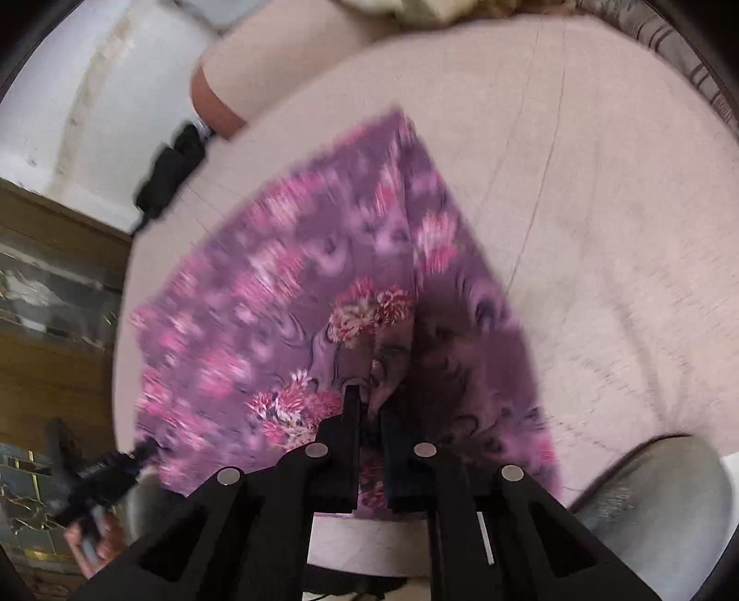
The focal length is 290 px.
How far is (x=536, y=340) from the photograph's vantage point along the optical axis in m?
0.120

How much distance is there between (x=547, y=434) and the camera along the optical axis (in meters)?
0.107

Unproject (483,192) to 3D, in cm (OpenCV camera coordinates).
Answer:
(7.5, -8.0, 15.5)

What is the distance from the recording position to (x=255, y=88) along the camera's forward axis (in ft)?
1.288

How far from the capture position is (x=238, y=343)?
0.730ft

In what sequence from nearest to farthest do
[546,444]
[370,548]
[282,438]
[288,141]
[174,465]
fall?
1. [546,444]
2. [370,548]
3. [282,438]
4. [174,465]
5. [288,141]

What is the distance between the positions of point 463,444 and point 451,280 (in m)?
0.088

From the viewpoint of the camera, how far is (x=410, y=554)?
122 millimetres

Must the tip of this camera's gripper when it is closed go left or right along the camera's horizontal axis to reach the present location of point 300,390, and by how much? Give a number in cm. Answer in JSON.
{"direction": "left", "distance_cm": 4.2}

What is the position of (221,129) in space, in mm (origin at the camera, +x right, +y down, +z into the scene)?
(-320, -423, 473)

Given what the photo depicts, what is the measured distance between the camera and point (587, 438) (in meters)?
0.095

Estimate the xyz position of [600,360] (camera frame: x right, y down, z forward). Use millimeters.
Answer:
(112, 20, 100)

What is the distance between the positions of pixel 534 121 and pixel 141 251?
2.962 ft

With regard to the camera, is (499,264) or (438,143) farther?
(438,143)

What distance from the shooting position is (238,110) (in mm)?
432

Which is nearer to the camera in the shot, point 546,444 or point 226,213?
point 546,444

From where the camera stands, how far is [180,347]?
0.261 meters

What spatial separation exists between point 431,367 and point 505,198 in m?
0.111

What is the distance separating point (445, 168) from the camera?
174mm

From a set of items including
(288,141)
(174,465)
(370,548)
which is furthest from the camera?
(288,141)

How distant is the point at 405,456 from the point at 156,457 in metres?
0.311

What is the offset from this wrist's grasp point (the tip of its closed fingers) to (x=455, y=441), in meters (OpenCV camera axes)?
(0.045, 0.026, 0.001)

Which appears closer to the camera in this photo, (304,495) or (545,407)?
(304,495)

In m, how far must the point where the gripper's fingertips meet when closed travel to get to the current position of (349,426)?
0.034

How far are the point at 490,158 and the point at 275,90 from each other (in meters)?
0.490

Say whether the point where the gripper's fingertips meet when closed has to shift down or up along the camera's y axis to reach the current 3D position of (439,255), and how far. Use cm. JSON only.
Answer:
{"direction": "up", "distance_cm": 7.3}
